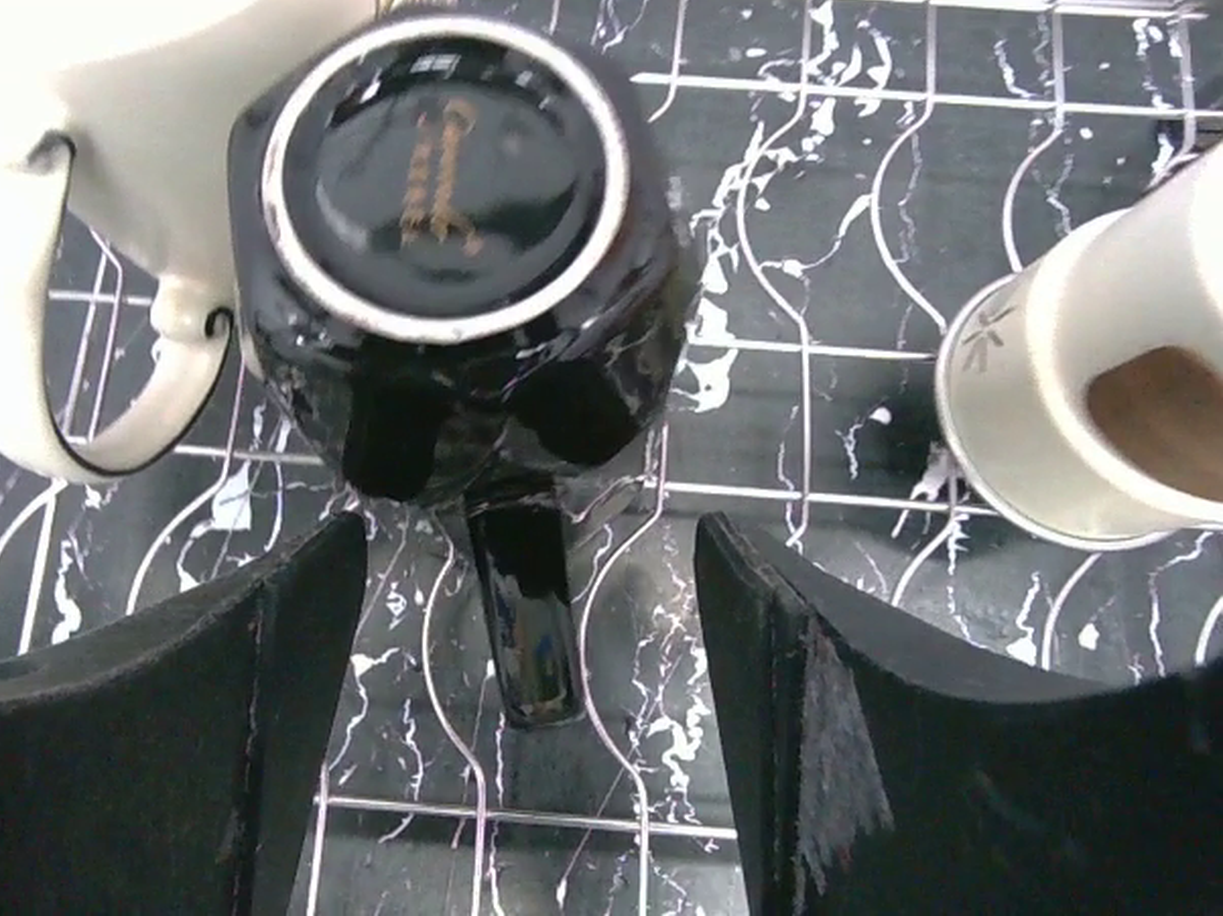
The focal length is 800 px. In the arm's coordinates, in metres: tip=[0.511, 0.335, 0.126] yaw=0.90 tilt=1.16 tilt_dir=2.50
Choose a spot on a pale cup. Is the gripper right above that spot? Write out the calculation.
Pale cup: at (1081, 348)
Where the gripper would land: (561, 579)
Error right in the picture: about 0.110 m
Error up in the picture: about 0.034 m
Picture right, in the arm's axes = (cos(yaw), sin(yaw)) = (cos(0.90), sin(0.90)) = (0.622, 0.783)
Picture up, in the arm's axes = (-sin(yaw), cos(yaw)) = (-0.783, 0.622)
Move = error right * picture right + error up * picture up = 0.110 * (0.622, 0.783) + 0.034 * (-0.783, 0.622) = (0.042, 0.107) m
Goal = tip + move = (0.511, 0.335) + (0.042, 0.107) = (0.553, 0.442) m
Length of the move = sqrt(0.042^2 + 0.107^2) = 0.115 m
Lined up (within 0.02 m)? 0.115 >= 0.02, so no
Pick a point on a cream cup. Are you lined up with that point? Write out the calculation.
Cream cup: at (126, 23)
Where the gripper would land: (561, 579)
Error right in the picture: about -0.054 m
Error up in the picture: about 0.065 m
Picture right, in the arm's axes = (cos(yaw), sin(yaw)) = (cos(0.90), sin(0.90)) = (0.622, 0.783)
Picture up, in the arm's axes = (-sin(yaw), cos(yaw)) = (-0.783, 0.622)
Move = error right * picture right + error up * picture up = -0.054 * (0.622, 0.783) + 0.065 * (-0.783, 0.622) = (-0.084, -0.002) m
Goal = tip + move = (0.511, 0.335) + (-0.084, -0.002) = (0.427, 0.333) m
Length of the move = sqrt((-0.084)^2 + (-0.002)^2) = 0.084 m
Lined up (within 0.02 m)? 0.084 >= 0.02, so no
